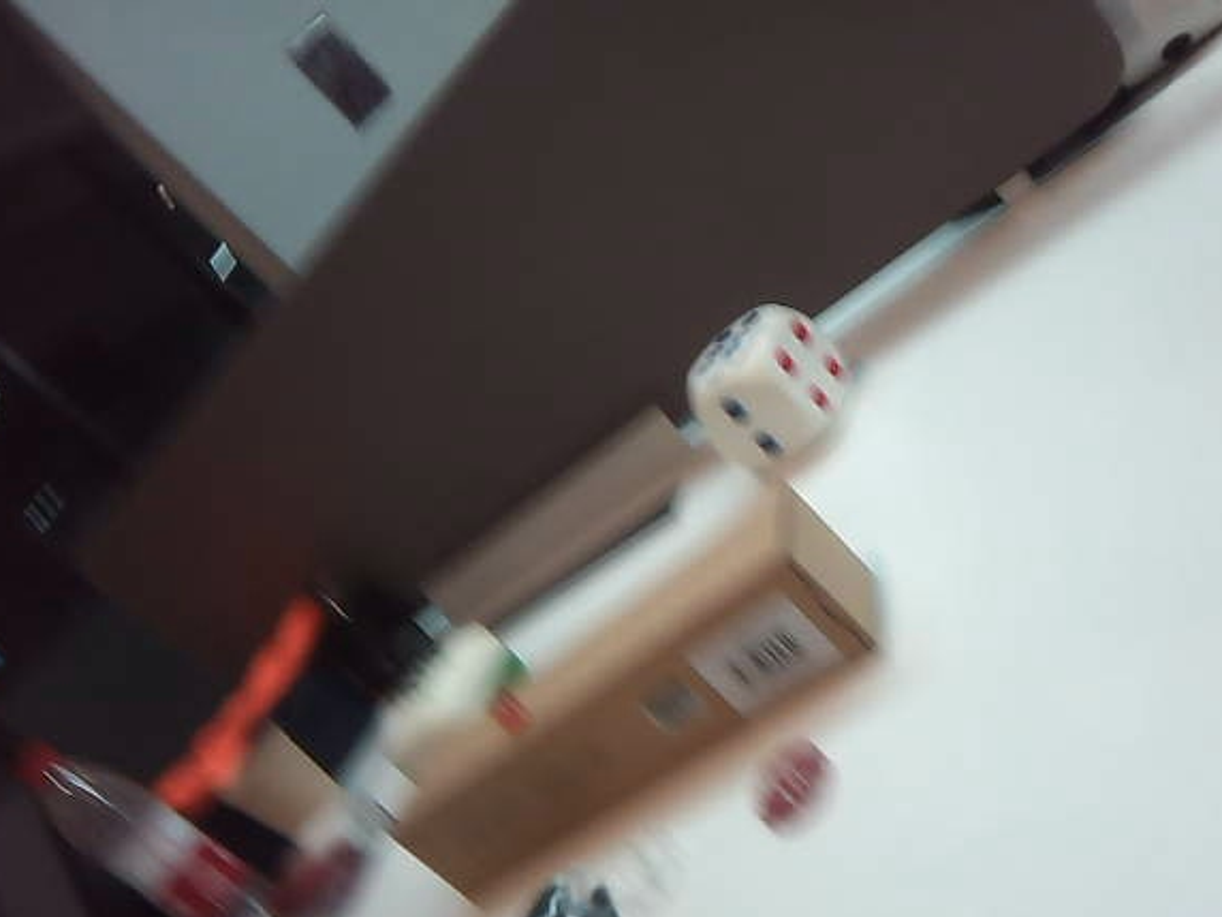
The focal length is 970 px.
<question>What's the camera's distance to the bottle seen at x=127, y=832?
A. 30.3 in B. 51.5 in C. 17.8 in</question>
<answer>A. 30.3 in</answer>
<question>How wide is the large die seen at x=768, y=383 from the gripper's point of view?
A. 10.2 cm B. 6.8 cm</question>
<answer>A. 10.2 cm</answer>
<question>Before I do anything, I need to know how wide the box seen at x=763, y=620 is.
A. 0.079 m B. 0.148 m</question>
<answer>A. 0.079 m</answer>
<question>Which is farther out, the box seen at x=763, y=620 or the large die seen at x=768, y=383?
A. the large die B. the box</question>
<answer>A. the large die</answer>
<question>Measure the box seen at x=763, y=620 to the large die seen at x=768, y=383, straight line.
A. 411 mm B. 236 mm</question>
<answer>B. 236 mm</answer>
